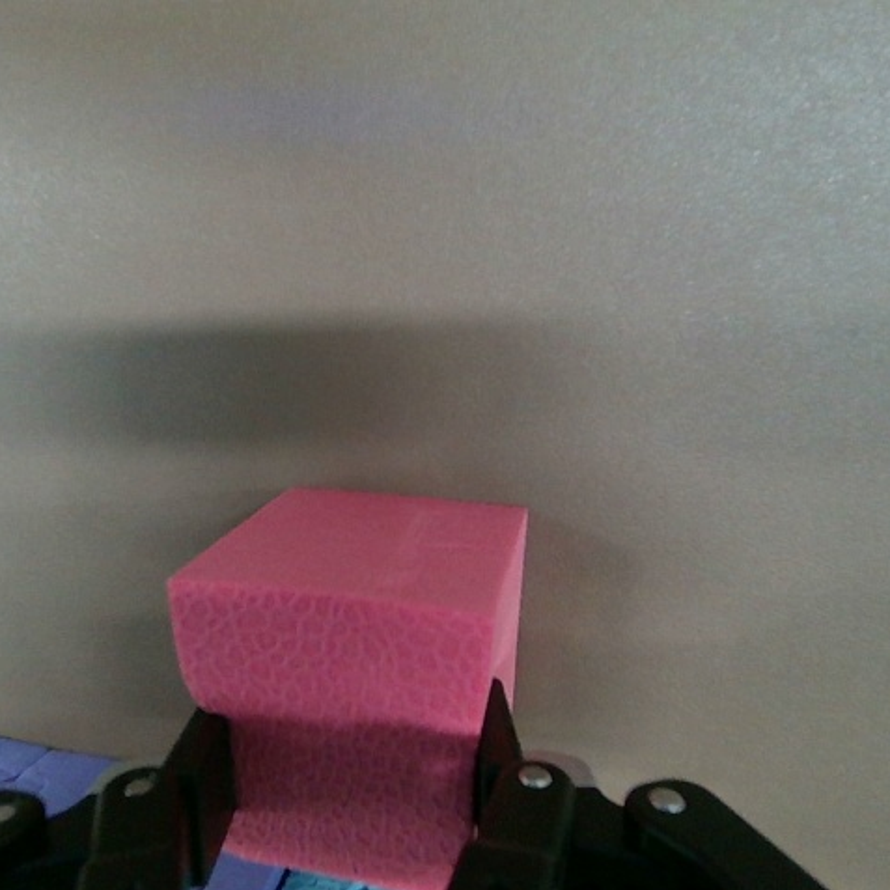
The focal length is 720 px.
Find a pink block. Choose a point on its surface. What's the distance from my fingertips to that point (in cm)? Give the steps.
Where the fingertips would meet: at (356, 713), depth: about 16.4 cm
Pink block: at (347, 624), depth: about 12.0 cm
Ahead = object depth - fingertip depth = 12.0 - 16.4 = -4.4 cm
Right of the fingertips: about 0.2 cm
Down from the fingertips: about -3.1 cm
Straight-line distance = sqrt(ahead^2 + right^2 + down^2) = sqrt((-4.4)^2 + 0.2^2 + (-3.1)^2) = 5.4 cm
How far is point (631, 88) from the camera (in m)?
0.147
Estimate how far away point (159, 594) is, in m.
0.203
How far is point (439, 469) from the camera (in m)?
0.176
